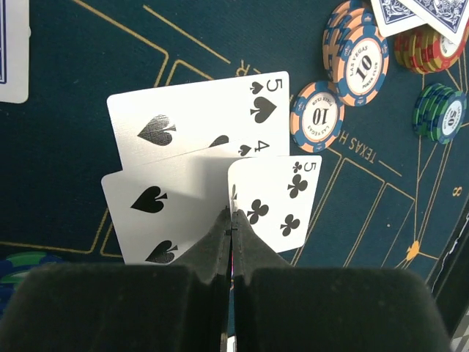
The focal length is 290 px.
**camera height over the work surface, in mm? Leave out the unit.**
118

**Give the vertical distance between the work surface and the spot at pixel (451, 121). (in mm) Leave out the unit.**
16

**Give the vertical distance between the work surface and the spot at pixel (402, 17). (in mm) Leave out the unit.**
18

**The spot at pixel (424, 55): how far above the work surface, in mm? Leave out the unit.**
17

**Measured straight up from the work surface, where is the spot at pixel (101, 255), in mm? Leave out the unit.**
0

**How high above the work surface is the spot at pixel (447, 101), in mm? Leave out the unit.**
16

